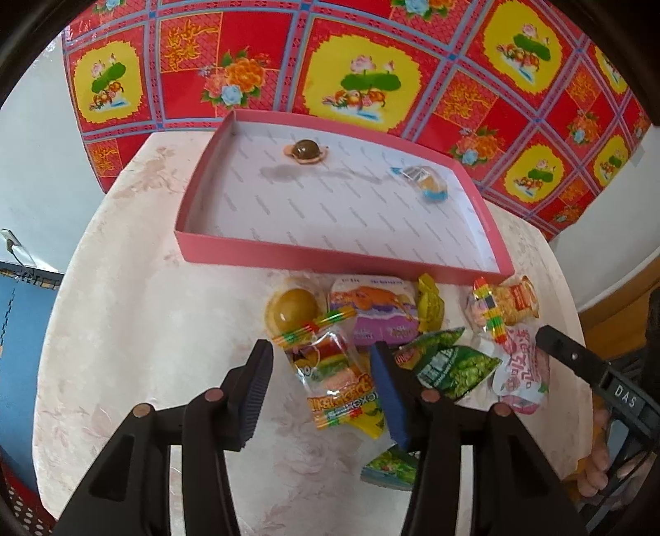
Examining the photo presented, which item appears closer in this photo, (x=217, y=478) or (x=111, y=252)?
(x=217, y=478)

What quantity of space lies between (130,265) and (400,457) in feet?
0.682

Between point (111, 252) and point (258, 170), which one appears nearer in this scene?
point (111, 252)

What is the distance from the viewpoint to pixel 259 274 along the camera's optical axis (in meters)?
0.166

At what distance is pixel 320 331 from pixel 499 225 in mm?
330

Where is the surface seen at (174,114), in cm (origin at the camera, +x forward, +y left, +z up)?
(20.5, 17.0, 19.1)

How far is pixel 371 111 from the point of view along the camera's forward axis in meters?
0.226

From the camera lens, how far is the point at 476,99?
189 mm

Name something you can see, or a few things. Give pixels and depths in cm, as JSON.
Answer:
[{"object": "table", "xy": [136, 330], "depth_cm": 12.4}, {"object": "pink tray", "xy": [338, 258], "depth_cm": 15.6}, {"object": "burger-gummy packet", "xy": [338, 379], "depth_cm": 12.1}]

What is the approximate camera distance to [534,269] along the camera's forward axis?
28.9 centimetres

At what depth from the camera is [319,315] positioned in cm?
14.8

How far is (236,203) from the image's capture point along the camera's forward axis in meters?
0.188

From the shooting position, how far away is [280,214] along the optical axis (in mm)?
193

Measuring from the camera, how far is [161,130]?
21.9cm

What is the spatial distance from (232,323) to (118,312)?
0.082 m

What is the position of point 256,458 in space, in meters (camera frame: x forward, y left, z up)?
(0.112, 0.037, -0.100)

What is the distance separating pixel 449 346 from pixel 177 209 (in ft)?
0.724

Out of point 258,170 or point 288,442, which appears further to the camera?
point 258,170
